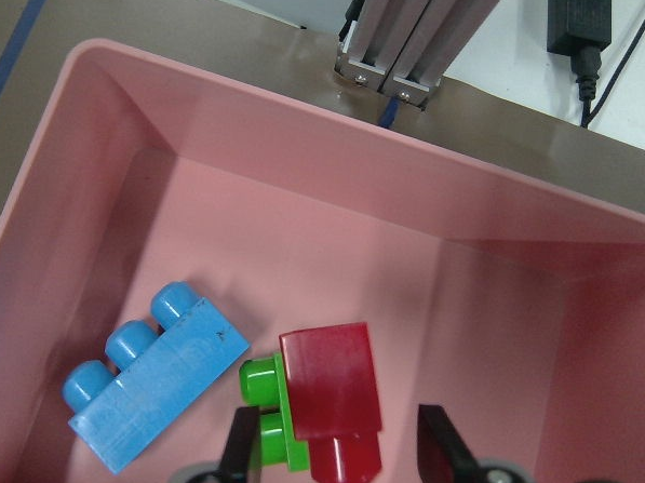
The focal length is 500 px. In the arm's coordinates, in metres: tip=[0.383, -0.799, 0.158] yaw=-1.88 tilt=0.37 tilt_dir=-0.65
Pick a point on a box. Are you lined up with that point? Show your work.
Box: at (495, 280)
Going straight down, the gripper lands at: (312, 418)
Offset right in the image: about 0.138 m
Offset up in the image: about 0.078 m
Image right, in the arm's axes = (cos(yaw), sin(yaw)) = (cos(-1.88), sin(-1.88)) = (-0.304, -0.953)
Image up, in the arm's axes = (-sin(yaw), cos(yaw)) = (0.953, -0.304)
Move = offset right * image right + offset up * image up = 0.138 * (-0.304, -0.953) + 0.078 * (0.953, -0.304) = (0.032, -0.155) m
Goal = tip + move = (0.383, -0.799) + (0.032, -0.155) = (0.415, -0.954) m
Length of the move = sqrt(0.032^2 + (-0.155)^2) = 0.158 m
Lined up (within 0.02 m)? 0.158 >= 0.02, so no
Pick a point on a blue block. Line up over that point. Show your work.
Blue block: at (122, 410)
Going straight down, the gripper lands at: (312, 418)
Offset right in the image: about -0.092 m
Offset up in the image: about 0.002 m
Image right, in the arm's axes = (cos(yaw), sin(yaw)) = (cos(-1.88), sin(-1.88)) = (-0.304, -0.953)
Image up, in the arm's axes = (-sin(yaw), cos(yaw)) = (0.953, -0.304)
Move = offset right * image right + offset up * image up = -0.092 * (-0.304, -0.953) + 0.002 * (0.953, -0.304) = (0.030, 0.087) m
Goal = tip + move = (0.383, -0.799) + (0.030, 0.087) = (0.413, -0.712) m
Length of the move = sqrt(0.030^2 + 0.087^2) = 0.092 m
Lined up before the move (within 0.02 m)? 0.092 >= 0.02, so no
